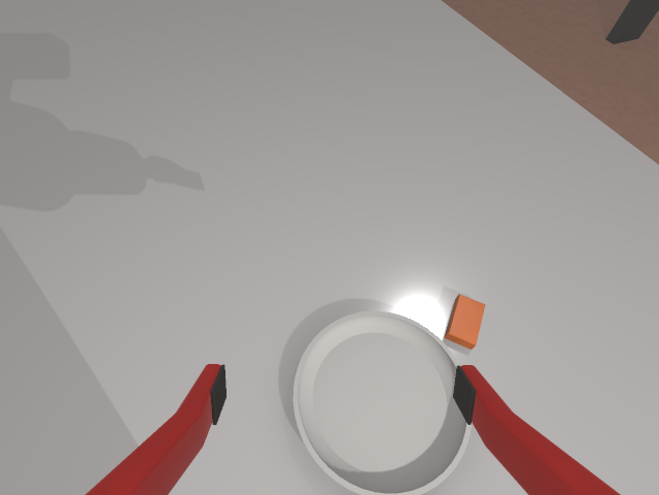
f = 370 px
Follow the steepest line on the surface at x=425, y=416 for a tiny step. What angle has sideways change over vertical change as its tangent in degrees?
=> 90°
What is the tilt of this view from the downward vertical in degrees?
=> 35°
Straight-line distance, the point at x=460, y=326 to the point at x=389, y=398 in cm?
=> 10 centimetres
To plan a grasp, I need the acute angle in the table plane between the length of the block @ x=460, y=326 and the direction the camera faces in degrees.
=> 21°
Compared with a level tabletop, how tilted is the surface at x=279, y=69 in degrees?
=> 0°
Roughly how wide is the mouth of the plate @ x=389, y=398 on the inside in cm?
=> 14 centimetres
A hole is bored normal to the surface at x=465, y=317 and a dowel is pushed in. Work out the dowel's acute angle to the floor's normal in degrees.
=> 0°
